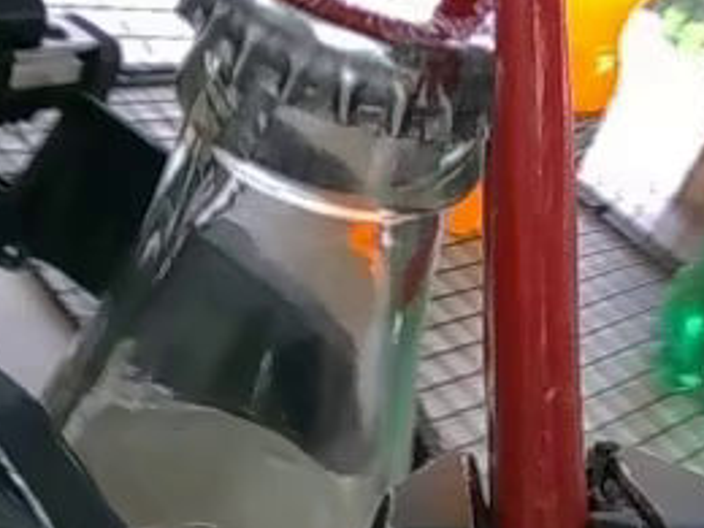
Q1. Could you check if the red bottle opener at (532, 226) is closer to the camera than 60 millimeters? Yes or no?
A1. No

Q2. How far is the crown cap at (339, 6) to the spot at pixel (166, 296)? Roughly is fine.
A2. 37 millimeters

